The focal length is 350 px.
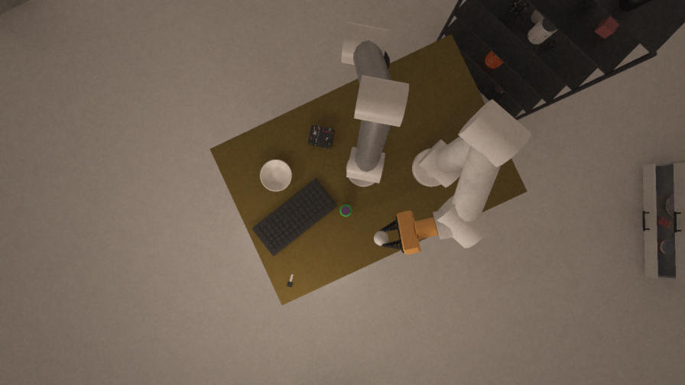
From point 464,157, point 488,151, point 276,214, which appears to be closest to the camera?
point 488,151

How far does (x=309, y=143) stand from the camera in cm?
127.6

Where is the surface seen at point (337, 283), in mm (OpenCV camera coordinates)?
(-30, 542, 2098)

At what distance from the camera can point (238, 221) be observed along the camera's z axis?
2.119 meters

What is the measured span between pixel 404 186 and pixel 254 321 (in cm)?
137.3

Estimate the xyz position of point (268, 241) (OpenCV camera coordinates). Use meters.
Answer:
(-0.271, 0.178, 1.286)

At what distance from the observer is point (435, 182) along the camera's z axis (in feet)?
4.117

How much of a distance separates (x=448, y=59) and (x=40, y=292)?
8.638ft

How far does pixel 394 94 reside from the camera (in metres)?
0.743

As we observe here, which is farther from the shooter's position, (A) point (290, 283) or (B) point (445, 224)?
(A) point (290, 283)

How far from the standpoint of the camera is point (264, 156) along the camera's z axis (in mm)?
1307

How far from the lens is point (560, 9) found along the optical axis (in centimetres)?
129.9

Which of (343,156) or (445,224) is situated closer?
(445,224)

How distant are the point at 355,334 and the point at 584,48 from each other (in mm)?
1791

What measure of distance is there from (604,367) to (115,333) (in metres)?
2.918

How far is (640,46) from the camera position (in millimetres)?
2068

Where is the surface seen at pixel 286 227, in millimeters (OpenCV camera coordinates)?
(-206, 127, 1285)

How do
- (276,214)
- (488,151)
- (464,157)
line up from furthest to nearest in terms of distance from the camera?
(276,214) → (464,157) → (488,151)

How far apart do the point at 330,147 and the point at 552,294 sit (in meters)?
1.685

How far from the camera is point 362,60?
826mm

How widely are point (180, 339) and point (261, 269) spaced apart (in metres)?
0.651

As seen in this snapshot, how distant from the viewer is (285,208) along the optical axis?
4.219 ft

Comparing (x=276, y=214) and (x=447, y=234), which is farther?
(x=276, y=214)
